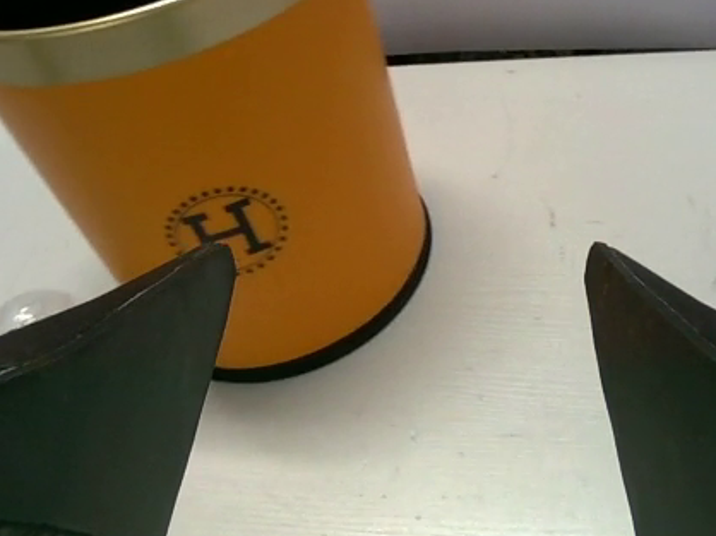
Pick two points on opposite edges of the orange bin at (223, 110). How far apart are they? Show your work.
Real span ≈ 19.8 cm
Edges: (42, 173), (388, 81)
Span in pixels = √((388 - 42)² + (173 - 81)²) = 358 px
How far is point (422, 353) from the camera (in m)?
0.448
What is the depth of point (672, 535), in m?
0.099
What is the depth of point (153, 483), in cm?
11.1
